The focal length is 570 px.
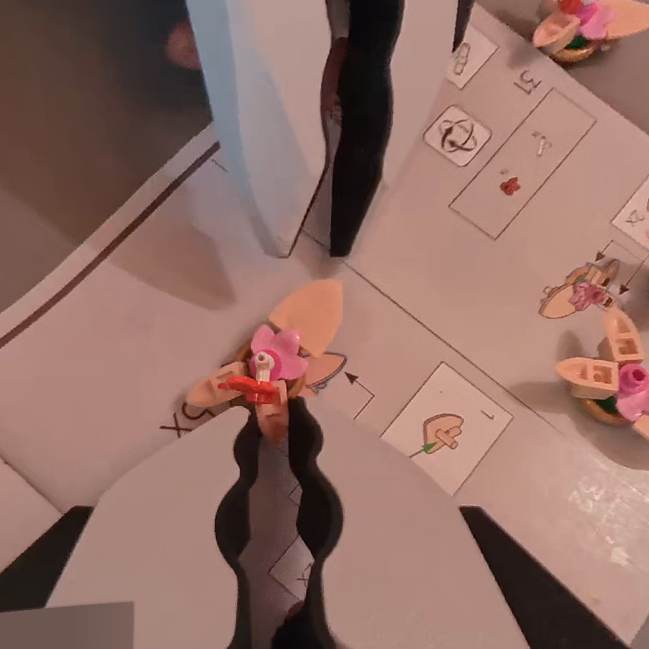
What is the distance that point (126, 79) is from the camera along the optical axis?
0.622 feet

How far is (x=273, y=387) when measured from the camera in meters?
0.134

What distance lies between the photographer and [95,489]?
0.132 metres

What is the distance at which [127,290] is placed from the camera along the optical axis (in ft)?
0.519

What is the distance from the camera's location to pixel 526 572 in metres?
0.079

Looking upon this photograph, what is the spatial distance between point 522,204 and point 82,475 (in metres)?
0.147

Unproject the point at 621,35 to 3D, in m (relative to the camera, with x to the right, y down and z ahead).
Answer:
(0.089, -0.083, 0.207)

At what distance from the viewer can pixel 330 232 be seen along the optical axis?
0.530 ft

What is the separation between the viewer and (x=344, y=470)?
100 mm

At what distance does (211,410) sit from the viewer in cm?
14.4

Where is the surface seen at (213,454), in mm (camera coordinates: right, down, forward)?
(-21, 25, 102)

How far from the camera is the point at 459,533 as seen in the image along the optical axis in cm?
8.6

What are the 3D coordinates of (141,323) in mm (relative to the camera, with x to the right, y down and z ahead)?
(-50, 1, 154)
